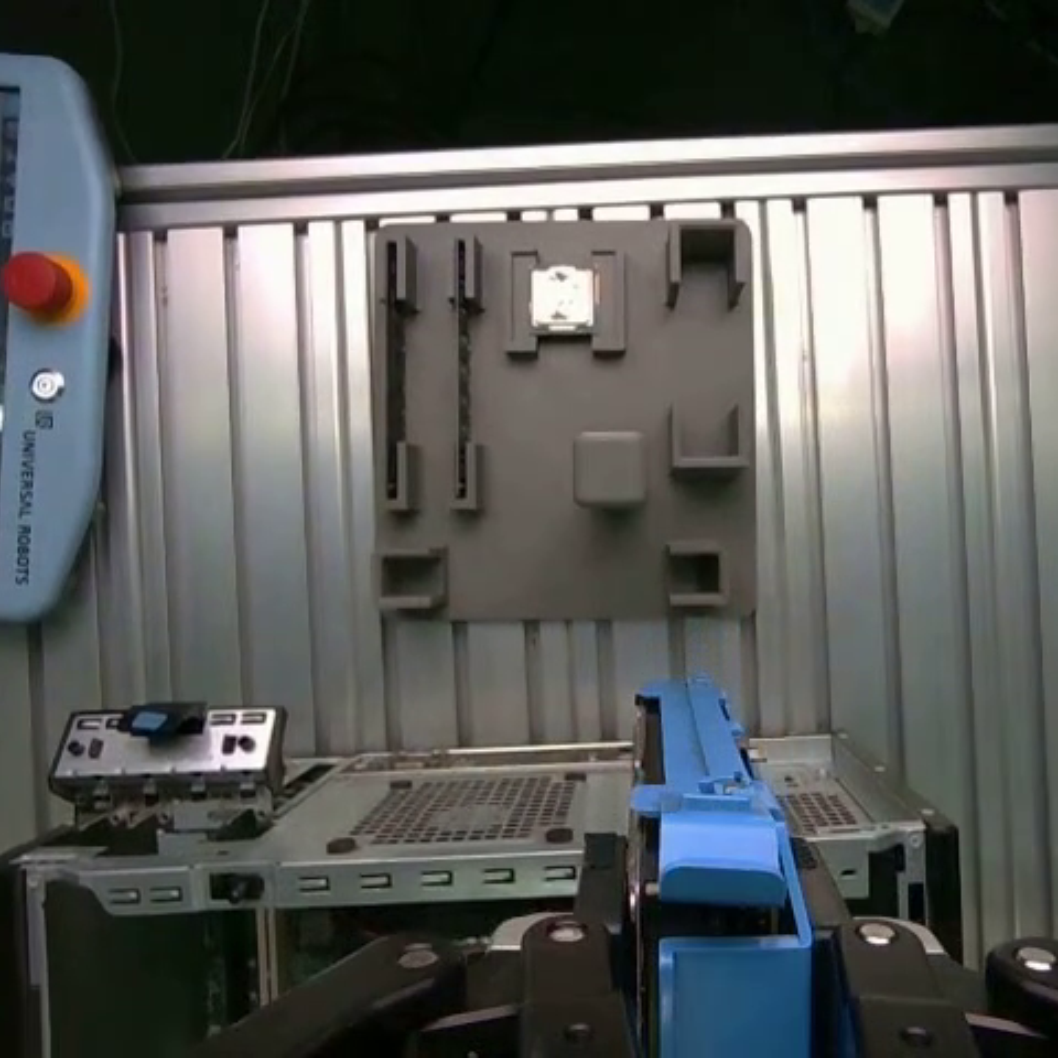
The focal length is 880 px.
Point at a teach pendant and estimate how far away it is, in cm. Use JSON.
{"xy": [5, 375], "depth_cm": 44.9}
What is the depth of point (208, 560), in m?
0.484
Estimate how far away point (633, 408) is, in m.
0.476
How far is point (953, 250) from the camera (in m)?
0.486
